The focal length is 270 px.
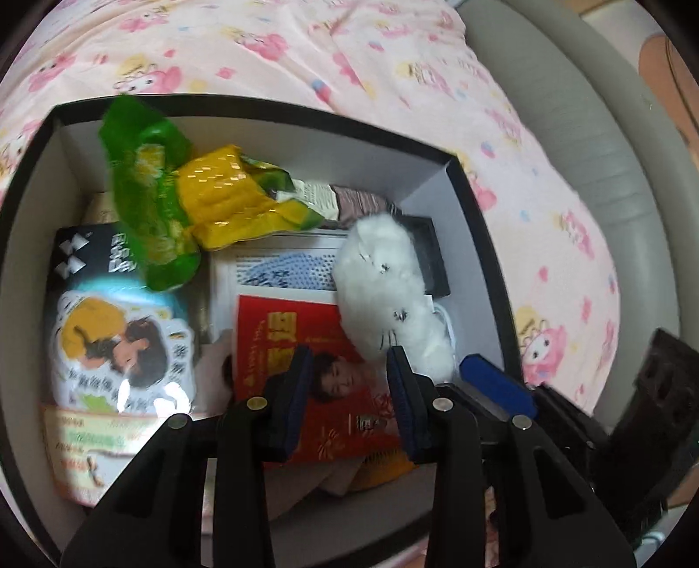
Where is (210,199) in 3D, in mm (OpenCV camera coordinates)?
(-74, -45, 125)

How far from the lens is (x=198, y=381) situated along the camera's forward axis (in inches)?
4.65

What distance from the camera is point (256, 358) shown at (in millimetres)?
127

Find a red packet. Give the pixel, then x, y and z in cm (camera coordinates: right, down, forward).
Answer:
(280, 350), at (-3.5, 3.4, 13.2)

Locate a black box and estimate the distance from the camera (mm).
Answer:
[459, 177], 202 mm

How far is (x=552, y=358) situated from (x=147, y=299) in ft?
1.288

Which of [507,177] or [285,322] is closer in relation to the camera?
[285,322]

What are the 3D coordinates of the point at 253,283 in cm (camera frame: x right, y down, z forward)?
(-6.1, 0.0, 16.4)

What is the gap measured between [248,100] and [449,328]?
220 mm

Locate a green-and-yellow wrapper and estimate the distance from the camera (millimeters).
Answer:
(183, 196), 120 millimeters

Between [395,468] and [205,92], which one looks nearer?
[395,468]

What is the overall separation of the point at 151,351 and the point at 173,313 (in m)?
0.025

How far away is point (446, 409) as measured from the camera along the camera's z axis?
0.072 metres

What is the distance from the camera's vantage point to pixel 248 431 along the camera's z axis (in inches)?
2.45

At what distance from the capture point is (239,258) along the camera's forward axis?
0.164 m

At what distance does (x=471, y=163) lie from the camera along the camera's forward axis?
310mm

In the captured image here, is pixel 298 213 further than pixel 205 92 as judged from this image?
No

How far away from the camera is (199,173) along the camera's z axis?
4.89 inches

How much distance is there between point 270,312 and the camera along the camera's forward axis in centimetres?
13.8
